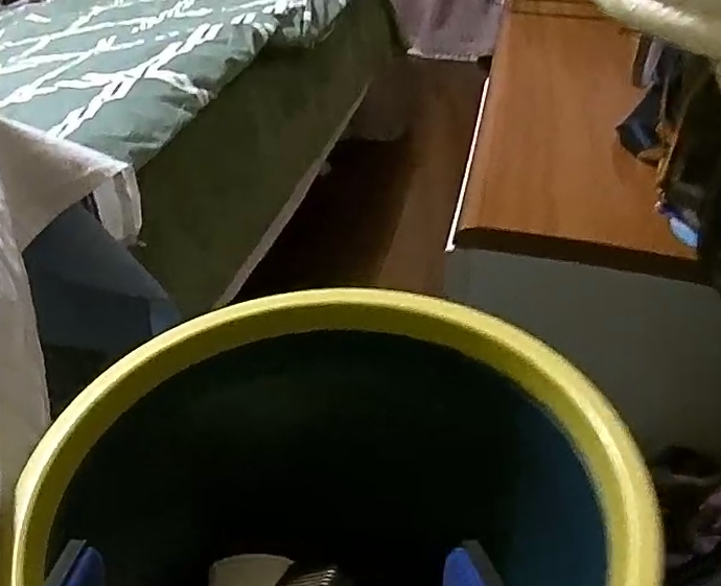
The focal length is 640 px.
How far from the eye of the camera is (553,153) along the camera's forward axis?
2.336 ft

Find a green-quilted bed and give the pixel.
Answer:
(70, 66)

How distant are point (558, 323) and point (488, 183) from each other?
16.2 centimetres

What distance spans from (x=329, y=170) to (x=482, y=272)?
149.9 centimetres

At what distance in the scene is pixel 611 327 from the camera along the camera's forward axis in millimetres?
592

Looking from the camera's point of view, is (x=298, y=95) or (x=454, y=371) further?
(x=298, y=95)

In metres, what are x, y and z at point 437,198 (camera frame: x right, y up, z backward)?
(0.230, 0.282, -1.895)

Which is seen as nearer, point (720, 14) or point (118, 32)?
point (720, 14)

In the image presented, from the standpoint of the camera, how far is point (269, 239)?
1.286 metres

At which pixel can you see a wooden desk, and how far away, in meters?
[561, 129], 0.769 meters

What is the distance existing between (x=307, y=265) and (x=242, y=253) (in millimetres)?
471

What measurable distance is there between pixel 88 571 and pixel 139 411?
0.605ft

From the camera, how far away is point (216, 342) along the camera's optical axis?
0.958 ft

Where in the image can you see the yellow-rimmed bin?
(624, 463)

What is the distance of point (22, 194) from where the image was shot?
0.420 m

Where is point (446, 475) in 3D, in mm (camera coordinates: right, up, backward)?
(44, -90, -311)

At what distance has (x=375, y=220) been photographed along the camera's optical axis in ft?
5.935

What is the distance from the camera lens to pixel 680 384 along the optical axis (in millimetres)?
600

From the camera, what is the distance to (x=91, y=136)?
2.683 feet

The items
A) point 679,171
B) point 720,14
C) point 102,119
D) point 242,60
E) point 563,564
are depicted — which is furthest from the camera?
point 242,60
